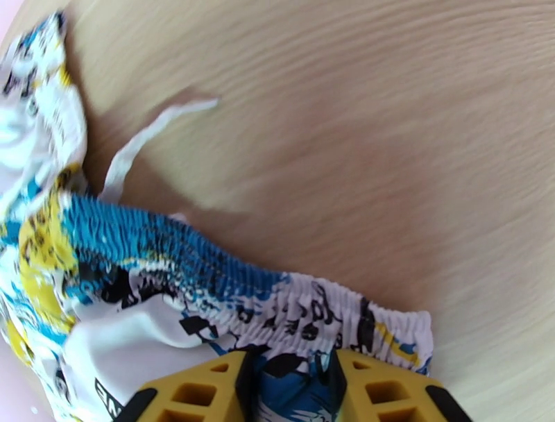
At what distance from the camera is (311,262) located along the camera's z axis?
0.289ft

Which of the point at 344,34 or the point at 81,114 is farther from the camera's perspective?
the point at 81,114

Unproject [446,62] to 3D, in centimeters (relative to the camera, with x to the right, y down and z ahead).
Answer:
(4.4, -4.4, 6.3)

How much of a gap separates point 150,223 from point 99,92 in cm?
7.1

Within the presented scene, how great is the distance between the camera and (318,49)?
0.239ft

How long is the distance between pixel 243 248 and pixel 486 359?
0.323ft

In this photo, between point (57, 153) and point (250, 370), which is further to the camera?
point (57, 153)

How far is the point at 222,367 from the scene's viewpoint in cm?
7.7

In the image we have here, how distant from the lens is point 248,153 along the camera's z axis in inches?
3.39

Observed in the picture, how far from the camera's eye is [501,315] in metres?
0.073

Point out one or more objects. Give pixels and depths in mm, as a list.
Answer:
- white drawstring (150, 136): 94 mm
- gathered elastic waistband (208, 268): 87 mm

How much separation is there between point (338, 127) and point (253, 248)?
0.149 ft

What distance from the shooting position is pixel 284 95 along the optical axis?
0.079 meters

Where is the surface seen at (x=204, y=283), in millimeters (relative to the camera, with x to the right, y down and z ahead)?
(-26, 20, 86)

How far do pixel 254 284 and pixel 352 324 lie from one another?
0.031 m

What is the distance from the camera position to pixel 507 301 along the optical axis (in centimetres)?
7.1

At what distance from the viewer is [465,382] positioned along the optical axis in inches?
3.20
